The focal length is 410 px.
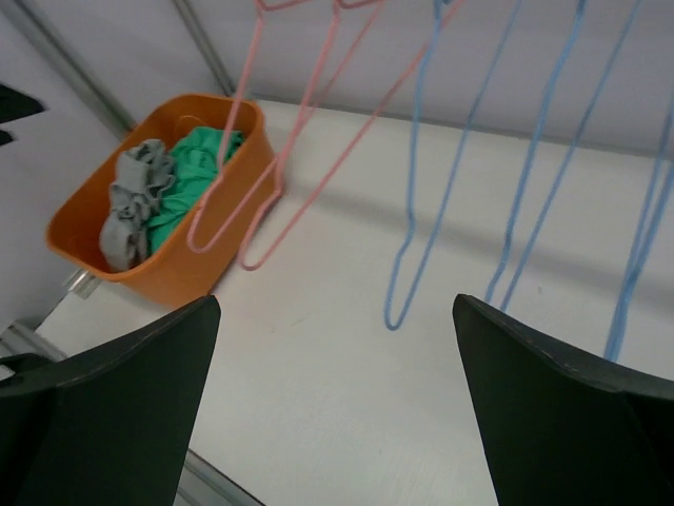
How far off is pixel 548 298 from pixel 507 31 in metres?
0.405

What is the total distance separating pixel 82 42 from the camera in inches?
30.57

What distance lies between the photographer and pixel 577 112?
26.23 inches

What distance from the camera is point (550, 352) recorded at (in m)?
0.092

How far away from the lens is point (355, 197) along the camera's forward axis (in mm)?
759

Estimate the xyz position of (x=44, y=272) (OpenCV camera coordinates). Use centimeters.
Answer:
(-59.7, 2.9, 82.7)

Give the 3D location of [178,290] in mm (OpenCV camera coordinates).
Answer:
(-251, 50, 644)

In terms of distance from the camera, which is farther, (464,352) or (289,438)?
(289,438)

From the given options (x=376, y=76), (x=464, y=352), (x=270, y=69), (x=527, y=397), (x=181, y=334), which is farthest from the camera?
(x=270, y=69)

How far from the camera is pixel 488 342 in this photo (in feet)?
0.390

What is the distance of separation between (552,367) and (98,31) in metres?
0.991

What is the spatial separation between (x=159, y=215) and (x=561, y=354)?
26.11 inches

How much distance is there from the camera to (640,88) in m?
0.589

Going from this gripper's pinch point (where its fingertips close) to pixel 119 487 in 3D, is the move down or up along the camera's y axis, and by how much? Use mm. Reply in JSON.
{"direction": "down", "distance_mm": 31}

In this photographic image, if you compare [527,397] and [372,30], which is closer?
[527,397]

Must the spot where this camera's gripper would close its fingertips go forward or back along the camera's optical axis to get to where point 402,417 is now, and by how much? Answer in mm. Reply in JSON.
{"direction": "forward", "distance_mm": 383}

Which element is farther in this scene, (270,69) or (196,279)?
(270,69)

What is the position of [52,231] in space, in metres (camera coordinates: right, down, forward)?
(-0.473, -0.045, 0.673)

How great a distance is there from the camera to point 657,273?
0.546 metres

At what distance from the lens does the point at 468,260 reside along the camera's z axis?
0.630 metres

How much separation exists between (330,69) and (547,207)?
1.689 feet

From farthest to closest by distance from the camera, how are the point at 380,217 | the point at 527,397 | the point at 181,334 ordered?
the point at 380,217 > the point at 181,334 > the point at 527,397

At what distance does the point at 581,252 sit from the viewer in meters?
0.590

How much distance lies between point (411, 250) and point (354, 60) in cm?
41.1

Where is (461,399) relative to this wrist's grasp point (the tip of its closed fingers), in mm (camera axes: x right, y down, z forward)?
(161, 163, 378)

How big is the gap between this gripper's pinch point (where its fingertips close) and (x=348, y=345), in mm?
470

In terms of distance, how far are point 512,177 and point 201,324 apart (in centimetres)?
67.4
